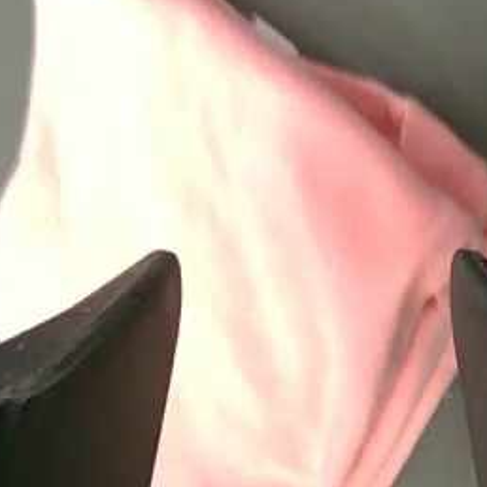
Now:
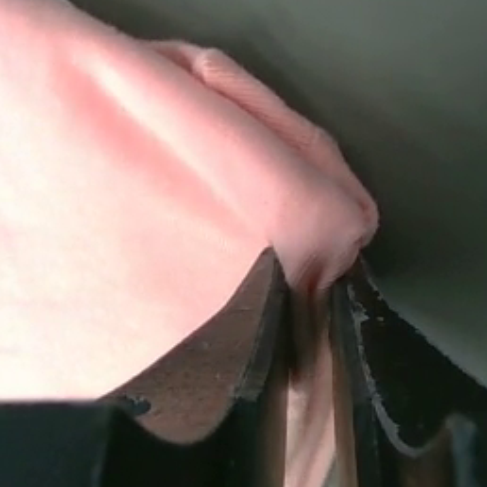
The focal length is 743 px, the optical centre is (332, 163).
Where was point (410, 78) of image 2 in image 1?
out of view
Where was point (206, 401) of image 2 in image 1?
on the gripper
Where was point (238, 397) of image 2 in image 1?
on the gripper
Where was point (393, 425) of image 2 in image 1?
on the gripper
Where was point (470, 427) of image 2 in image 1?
on the gripper
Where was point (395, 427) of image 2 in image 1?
on the gripper
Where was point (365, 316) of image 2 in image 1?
on the gripper
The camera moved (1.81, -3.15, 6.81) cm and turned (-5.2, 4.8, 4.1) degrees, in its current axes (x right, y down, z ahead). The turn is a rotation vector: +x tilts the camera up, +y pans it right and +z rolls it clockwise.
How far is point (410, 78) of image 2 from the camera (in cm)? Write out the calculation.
Same point in image 1: out of view, so can't triangulate
Estimated depth ≈ 13.2 cm
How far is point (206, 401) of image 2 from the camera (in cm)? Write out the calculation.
Same point in image 1: it moves with the camera, so can't triangulate
Estimated depth ≈ 7.6 cm
